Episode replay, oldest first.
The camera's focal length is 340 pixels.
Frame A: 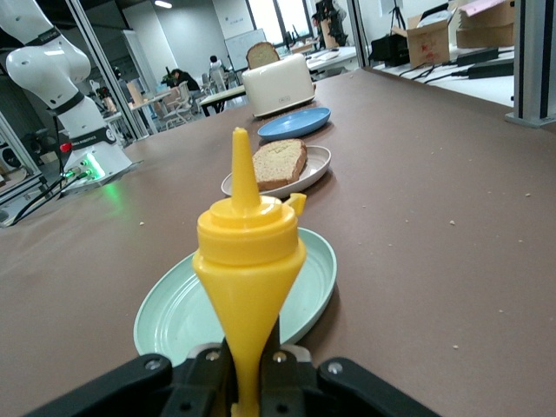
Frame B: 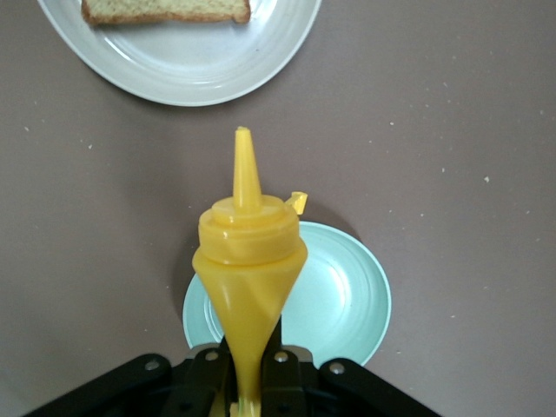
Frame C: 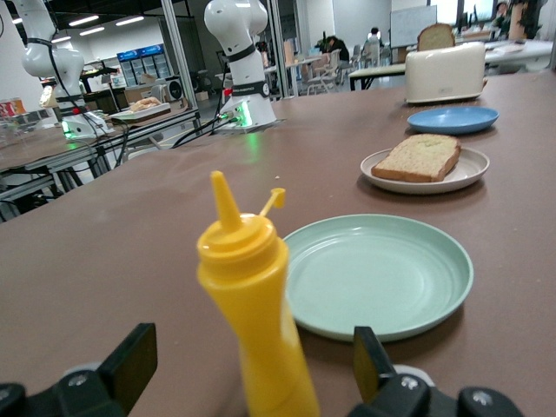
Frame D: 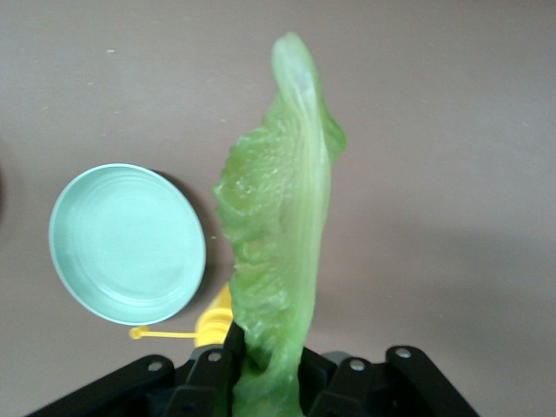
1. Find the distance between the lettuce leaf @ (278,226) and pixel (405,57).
311 millimetres.
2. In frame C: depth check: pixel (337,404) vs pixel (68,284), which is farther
Pixel (68,284).
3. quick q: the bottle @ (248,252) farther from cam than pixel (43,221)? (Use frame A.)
No.
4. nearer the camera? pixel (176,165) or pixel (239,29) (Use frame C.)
Pixel (176,165).
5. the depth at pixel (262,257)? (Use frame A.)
119 millimetres.
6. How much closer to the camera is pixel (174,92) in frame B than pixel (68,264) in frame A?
298 millimetres.
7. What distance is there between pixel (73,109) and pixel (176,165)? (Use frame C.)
1030 millimetres.
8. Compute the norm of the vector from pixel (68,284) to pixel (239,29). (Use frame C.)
875 millimetres.
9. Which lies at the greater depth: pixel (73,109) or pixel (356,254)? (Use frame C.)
Pixel (73,109).
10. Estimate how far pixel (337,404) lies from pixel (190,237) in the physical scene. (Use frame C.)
326 millimetres.
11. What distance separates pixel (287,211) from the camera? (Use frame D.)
115 millimetres.
